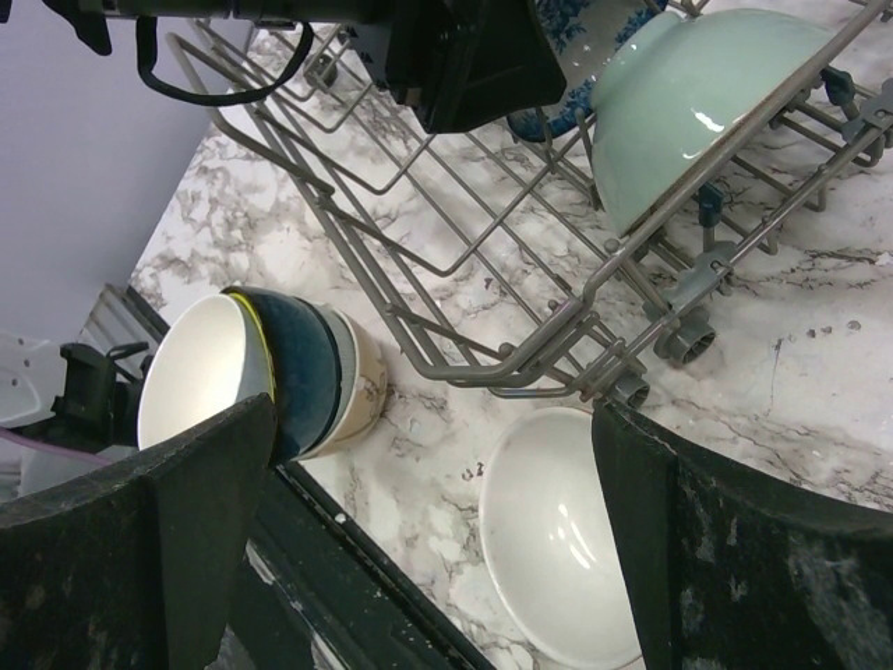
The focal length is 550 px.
closest to fingertips between the blue-patterned white bowl @ column 588, row 31 and the mint green bowl @ column 687, row 80: mint green bowl
L/R of the round white ceramic bowl @ column 547, row 538 w.r.t. gripper: right
the round white ceramic bowl @ column 547, row 538 approach-axis distance ahead of gripper (millimeters): 29
